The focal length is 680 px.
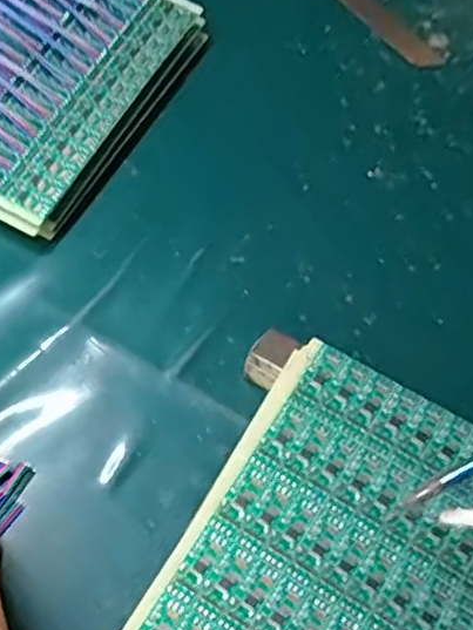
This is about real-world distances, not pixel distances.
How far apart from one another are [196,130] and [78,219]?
0.090 meters

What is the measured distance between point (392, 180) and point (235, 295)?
11.4 centimetres

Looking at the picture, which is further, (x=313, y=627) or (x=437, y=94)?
(x=437, y=94)

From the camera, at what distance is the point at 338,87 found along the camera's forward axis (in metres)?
0.447

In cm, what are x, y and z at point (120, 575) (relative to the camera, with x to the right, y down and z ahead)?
(-5.2, 11.8, 29.1)

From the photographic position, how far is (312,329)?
37.0cm

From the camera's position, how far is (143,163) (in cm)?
40.6

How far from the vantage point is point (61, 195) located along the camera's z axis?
0.367 meters

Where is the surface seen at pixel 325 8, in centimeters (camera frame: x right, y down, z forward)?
(4.9, -18.0, 47.5)

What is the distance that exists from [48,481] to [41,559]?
0.037 metres

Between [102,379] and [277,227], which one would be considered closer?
[102,379]

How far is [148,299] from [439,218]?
16.6 centimetres

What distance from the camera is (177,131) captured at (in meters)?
0.418

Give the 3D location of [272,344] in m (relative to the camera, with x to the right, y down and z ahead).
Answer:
(0.016, 0.015, 0.330)

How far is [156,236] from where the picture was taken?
0.389 metres

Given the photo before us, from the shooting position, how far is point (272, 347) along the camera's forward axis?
0.329 m

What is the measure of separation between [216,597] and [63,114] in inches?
10.59

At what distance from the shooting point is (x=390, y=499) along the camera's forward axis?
286mm

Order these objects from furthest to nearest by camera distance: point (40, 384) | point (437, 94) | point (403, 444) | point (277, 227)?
point (437, 94) → point (277, 227) → point (40, 384) → point (403, 444)

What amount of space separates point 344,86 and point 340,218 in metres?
0.092

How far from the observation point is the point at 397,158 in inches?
16.82

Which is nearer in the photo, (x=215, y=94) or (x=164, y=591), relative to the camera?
(x=164, y=591)

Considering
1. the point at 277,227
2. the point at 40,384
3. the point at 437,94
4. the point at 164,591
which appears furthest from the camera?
the point at 437,94
